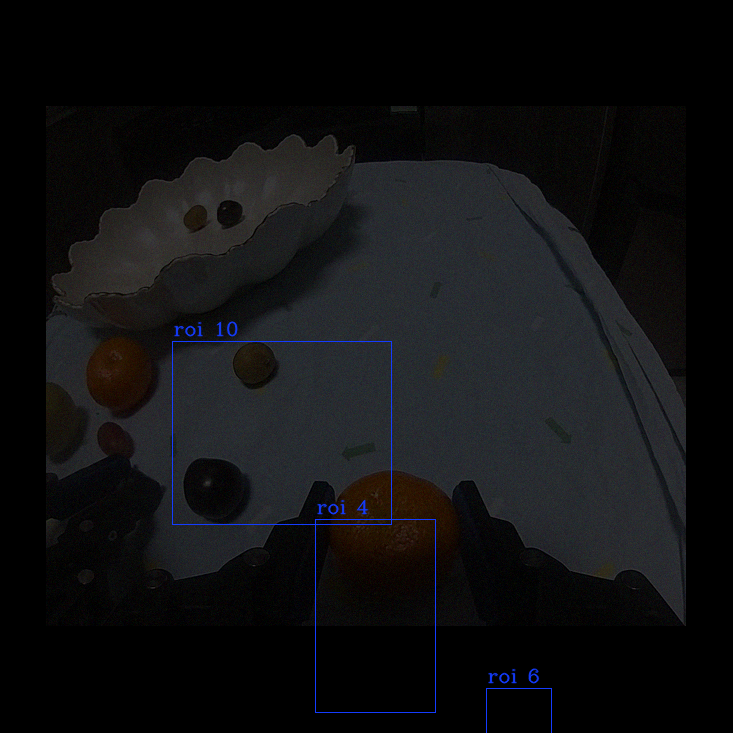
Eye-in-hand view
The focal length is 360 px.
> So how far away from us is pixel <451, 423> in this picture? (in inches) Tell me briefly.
6.0 inches from the camera.
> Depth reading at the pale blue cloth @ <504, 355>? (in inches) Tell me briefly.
The pale blue cloth @ <504, 355> sits about 6.8 inches away.
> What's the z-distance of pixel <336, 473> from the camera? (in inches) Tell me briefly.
The depth is 5.7 inches.
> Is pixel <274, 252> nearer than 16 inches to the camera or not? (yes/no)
Yes
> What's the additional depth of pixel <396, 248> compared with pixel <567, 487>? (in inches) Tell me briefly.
It's 5.2 inches deeper.
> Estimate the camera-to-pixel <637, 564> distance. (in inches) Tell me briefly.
The camera is 3.6 inches from pixel <637, 564>.
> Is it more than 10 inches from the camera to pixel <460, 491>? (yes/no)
No
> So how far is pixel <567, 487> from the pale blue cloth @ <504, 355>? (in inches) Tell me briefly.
I'd say 3.0 inches.
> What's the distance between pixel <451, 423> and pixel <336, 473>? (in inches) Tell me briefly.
The distance is about 2.1 inches.
